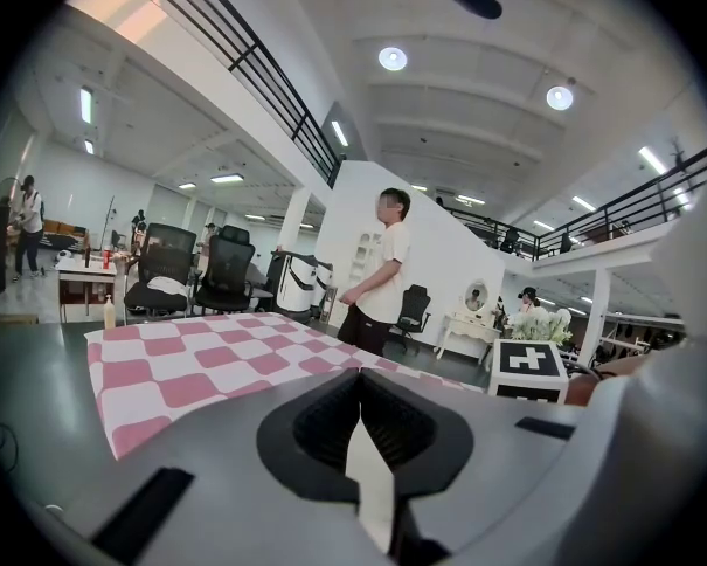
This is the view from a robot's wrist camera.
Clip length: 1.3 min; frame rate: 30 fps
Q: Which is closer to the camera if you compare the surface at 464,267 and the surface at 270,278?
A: The surface at 270,278.
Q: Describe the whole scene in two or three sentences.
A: A wide-angle view from behind a dark gripper looks over a table with a pink and white checkered cloth into a large, white-walled indoor space with an upper level behind black railings. A person in a light T-shirt and dark trousers stands just past the table, with black office chairs, a white vanity table and a few other people further back. Bright lights hang from the high ceiling.
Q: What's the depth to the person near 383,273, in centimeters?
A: 129 centimetres.
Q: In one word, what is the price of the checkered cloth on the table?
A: Unknown
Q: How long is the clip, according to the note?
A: 1.3 min
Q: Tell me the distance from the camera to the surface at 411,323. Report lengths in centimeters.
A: 308 centimetres.
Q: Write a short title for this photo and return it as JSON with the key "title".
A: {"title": "Gripper's View of a Busy Workspace"}
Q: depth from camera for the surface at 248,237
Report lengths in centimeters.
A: 196 centimetres.
